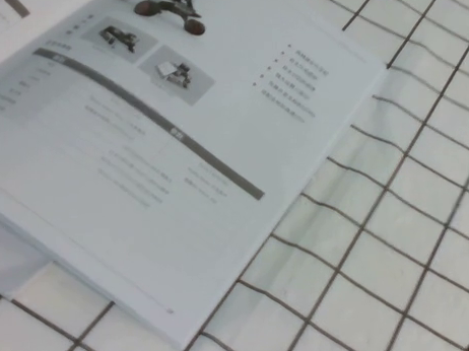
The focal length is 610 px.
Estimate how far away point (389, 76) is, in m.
0.464
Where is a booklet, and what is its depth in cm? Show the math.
Position in the image: (147, 138)
Opposite edges: (42, 32), (284, 211)
Span in the image = sqrt((284 - 42)^2 + (211 - 32)^2) = 301 px
True span: about 19.4 cm
Distance = focal length * true span / span in the image = 610 * 19.4 / 301 = 39.3 cm
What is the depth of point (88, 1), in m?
0.425
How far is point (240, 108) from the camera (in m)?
0.404
